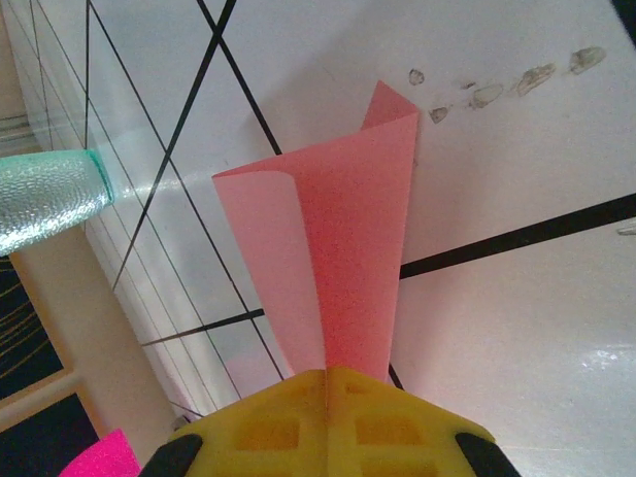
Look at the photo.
### i need the depth for the spot at pixel [391, 218]
Tell me briefly.
10.5cm.

### distance from camera to the spot at pixel [371, 93]? Answer in a sentence.
The spot at pixel [371, 93] sits about 10.1cm away.

### What's the distance between the spot at pixel [211, 28] and the spot at pixel [171, 108]? Tell me briefly.
Roughly 6.4cm in a straight line.

### I wonder if the spot at pixel [171, 108] is further away from the camera than the spot at pixel [211, 28].
yes

### Range to the spot at pixel [553, 384]? Answer in a sentence.
The spot at pixel [553, 384] sits about 9.3cm away.

### Camera distance of the spot at pixel [297, 205]? Answer in a sentence.
It's about 12.9cm away.

### Tell me the distance between the spot at pixel [391, 218] and the spot at pixel [297, 205]. Tell me briefly.
Straight line: 3.5cm.

